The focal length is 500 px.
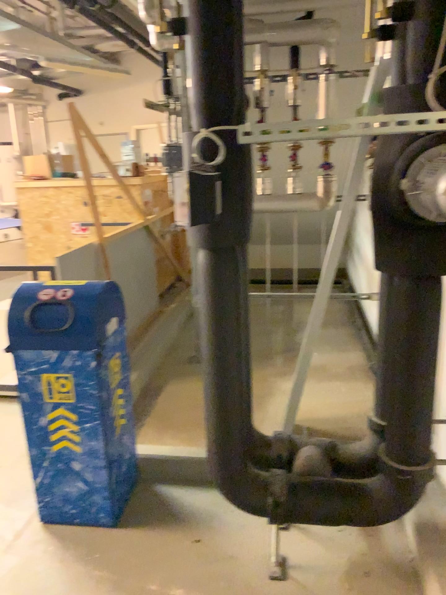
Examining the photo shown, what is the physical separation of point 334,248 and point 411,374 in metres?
0.91

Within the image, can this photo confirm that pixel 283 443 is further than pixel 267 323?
No

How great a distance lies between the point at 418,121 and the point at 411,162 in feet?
0.39

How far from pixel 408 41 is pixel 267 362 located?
8.64ft

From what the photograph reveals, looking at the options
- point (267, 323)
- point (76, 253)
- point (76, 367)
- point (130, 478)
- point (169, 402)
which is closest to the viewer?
point (76, 367)

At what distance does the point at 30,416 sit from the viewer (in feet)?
6.86

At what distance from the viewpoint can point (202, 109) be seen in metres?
1.45

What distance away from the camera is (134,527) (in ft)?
7.18

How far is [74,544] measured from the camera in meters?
2.12

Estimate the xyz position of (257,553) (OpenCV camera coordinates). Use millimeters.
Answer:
(146, 1068, 2018)

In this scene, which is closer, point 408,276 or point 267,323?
point 408,276

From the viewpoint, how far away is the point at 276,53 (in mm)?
3178

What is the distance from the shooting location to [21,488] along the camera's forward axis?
248 cm

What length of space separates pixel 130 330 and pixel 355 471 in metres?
2.75

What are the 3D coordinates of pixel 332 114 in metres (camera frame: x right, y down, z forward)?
(0.86, -1.38, 3.86)

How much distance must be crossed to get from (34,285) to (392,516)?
5.41 feet

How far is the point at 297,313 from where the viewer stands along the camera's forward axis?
3.92 metres

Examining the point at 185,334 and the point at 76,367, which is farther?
the point at 185,334

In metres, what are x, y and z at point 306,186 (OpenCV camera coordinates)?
(0.58, -0.72, 3.41)

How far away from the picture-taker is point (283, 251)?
3.67 meters

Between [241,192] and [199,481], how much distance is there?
157 cm

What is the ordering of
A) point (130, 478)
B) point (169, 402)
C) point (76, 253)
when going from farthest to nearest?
point (76, 253) > point (169, 402) > point (130, 478)

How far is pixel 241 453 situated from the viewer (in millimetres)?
1822
